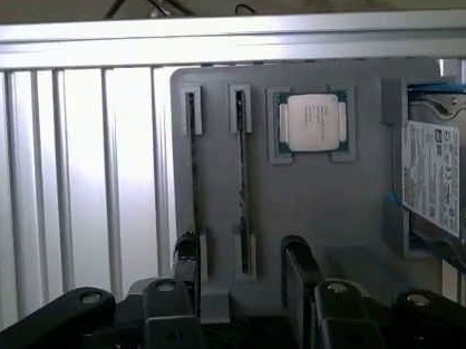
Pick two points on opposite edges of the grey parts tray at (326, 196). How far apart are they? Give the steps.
True size ≈ 16.5 cm
Edges: (176, 191), (391, 181)
Apparent size = sqrt((391 - 176)^2 + (191 - 181)^2) = 215 px
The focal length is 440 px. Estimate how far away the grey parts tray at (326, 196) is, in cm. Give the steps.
Distance = focal length * true size / apparent size = 440 * 16.5 / 215 = 33.8 cm
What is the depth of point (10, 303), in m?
0.358
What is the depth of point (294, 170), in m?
0.335
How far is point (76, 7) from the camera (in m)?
1.230
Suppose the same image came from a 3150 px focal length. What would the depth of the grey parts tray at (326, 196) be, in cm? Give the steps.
Distance = focal length * true size / apparent size = 3150 * 16.5 / 215 = 241.7 cm
